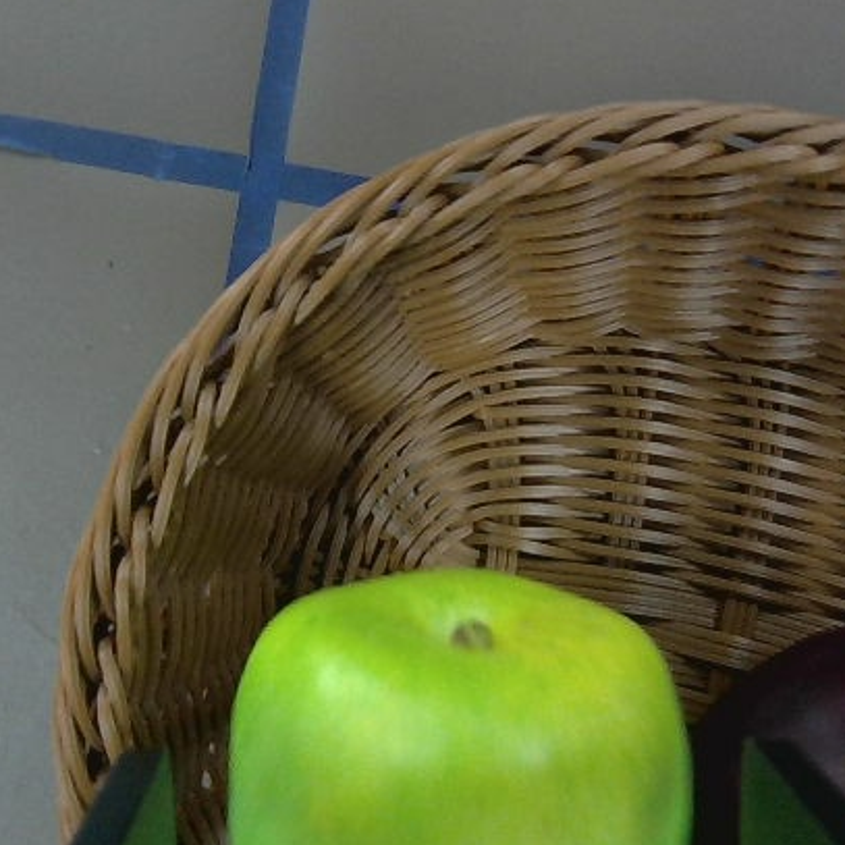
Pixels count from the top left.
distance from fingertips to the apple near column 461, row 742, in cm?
0.7 centimetres.
